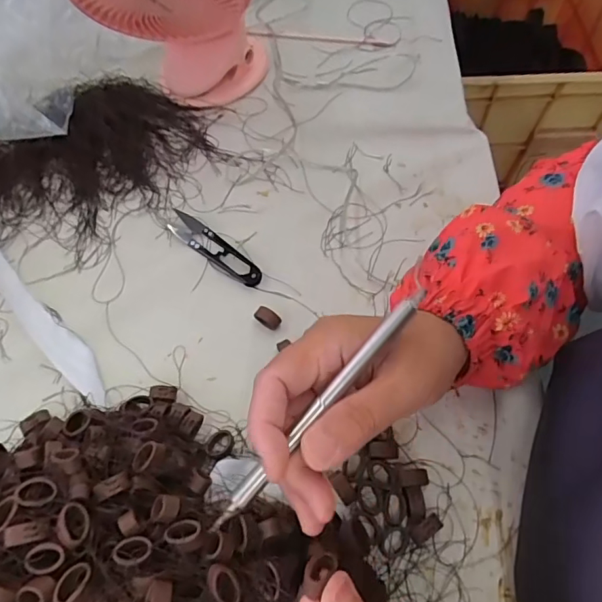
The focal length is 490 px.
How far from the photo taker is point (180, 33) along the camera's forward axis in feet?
1.426

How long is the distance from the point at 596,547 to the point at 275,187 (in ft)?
1.131

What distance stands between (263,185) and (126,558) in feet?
1.013

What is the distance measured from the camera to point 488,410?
0.342m

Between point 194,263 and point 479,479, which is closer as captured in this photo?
point 479,479

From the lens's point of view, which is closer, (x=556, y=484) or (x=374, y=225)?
(x=556, y=484)

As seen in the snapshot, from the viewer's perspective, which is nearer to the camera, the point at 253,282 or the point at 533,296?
the point at 533,296

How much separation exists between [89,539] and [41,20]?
0.334m

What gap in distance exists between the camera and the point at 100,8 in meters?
0.393

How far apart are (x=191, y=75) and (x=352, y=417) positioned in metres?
0.403

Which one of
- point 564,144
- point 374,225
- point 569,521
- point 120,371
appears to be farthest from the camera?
point 564,144

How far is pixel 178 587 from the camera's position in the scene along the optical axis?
0.274 metres

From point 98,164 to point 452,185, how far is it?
0.322 meters

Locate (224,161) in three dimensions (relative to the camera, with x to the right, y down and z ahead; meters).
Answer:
(-0.071, -0.130, 0.453)

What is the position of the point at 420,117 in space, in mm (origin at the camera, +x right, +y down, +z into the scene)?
(114, -177, 468)

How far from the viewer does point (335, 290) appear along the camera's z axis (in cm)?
39.4

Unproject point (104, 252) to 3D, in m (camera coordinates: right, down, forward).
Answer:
(-0.167, -0.041, 0.414)

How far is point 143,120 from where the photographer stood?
1.499 ft

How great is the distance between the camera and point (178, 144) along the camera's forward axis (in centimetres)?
45.2

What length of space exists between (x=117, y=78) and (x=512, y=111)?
79.1 centimetres

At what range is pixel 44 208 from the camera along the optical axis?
432 millimetres

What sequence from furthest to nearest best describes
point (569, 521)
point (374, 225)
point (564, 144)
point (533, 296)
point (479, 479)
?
point (564, 144), point (374, 225), point (479, 479), point (533, 296), point (569, 521)

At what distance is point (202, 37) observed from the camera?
0.441 meters
